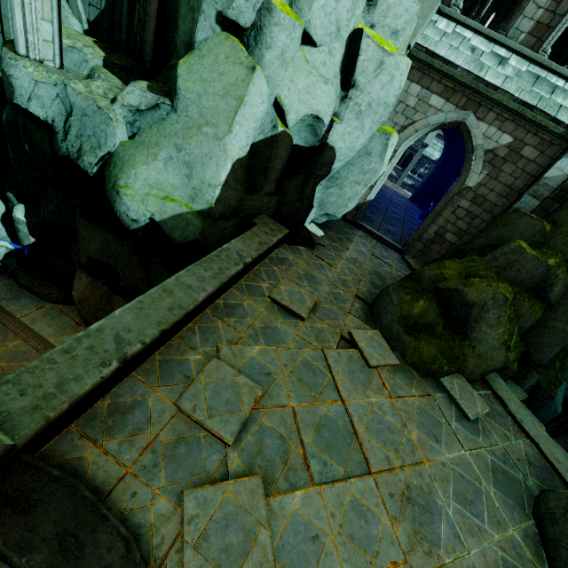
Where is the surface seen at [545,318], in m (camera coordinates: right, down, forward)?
(8.16, 1.07, 8.87)

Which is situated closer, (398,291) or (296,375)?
(296,375)

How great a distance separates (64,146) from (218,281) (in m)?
6.22

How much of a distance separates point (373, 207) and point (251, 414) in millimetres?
14324

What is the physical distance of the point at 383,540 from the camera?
402 cm

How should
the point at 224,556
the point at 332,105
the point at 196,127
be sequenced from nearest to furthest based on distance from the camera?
the point at 224,556 < the point at 196,127 < the point at 332,105

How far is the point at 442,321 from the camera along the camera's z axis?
7.64m

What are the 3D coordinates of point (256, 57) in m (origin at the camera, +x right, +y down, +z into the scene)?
(-0.57, -4.80, 6.01)

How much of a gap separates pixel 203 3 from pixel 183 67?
46.7 inches

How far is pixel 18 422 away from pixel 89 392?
0.62 meters

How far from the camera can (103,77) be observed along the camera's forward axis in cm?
739

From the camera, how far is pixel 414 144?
103ft

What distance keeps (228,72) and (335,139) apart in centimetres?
342

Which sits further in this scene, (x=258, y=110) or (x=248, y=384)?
(x=258, y=110)

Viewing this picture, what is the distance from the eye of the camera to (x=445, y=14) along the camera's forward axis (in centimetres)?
948

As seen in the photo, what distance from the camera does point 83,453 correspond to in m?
3.43

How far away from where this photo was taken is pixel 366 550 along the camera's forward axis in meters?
3.83

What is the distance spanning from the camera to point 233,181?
22.7 ft

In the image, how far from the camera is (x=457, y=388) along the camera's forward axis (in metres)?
6.97

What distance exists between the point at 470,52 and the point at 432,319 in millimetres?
9001

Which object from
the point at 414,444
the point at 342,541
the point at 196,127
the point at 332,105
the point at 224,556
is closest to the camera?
the point at 224,556

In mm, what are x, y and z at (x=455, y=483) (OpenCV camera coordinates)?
(3134, 3637, 5184)

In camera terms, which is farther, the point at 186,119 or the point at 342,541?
the point at 186,119
